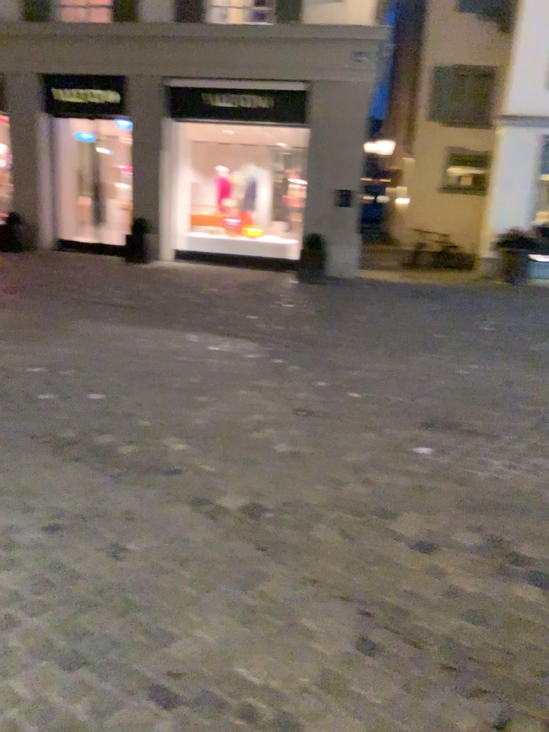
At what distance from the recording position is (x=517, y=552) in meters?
2.46

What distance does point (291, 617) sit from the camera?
2.00m

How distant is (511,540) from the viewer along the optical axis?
254 centimetres

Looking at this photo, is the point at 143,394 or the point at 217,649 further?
the point at 143,394

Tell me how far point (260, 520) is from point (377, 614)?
72 centimetres

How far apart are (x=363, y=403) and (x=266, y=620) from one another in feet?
7.46

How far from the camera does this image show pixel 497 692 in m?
1.76

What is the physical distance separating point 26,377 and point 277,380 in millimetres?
1755

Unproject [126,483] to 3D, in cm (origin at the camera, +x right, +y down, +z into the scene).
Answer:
(-69, 59, 284)

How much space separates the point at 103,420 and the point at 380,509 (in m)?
1.73

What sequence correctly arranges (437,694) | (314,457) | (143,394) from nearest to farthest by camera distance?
(437,694), (314,457), (143,394)

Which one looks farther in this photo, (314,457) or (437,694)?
(314,457)

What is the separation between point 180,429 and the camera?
3.51m

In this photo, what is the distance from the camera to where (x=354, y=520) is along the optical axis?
8.60ft

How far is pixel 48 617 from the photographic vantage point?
1902 mm

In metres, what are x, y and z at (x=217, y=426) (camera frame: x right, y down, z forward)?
(-0.33, 0.40, 3.57)

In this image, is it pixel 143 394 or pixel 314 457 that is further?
pixel 143 394

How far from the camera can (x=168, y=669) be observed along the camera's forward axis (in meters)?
1.73

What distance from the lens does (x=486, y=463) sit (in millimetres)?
3266

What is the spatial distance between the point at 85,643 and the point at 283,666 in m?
0.59

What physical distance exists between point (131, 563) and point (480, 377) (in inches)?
138

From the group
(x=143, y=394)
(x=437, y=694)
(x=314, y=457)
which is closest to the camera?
(x=437, y=694)

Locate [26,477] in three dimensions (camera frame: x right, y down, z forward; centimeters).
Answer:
(-115, 56, 283)
